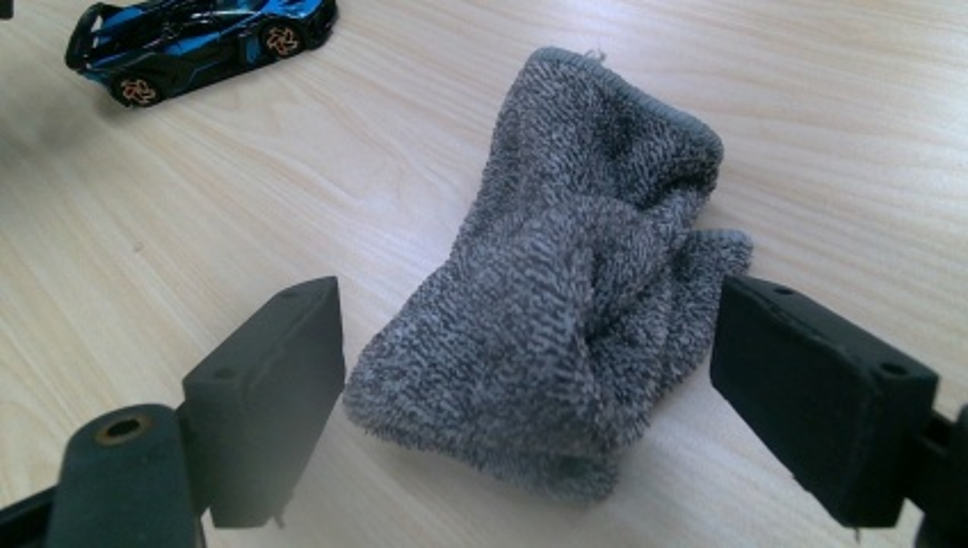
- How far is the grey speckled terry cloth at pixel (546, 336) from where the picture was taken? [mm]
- About 100 millimeters
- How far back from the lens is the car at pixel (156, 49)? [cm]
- About 27.6 centimeters
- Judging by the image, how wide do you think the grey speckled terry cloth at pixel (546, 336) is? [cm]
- About 9.1 centimeters
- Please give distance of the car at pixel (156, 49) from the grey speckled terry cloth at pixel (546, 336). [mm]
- About 298 millimeters
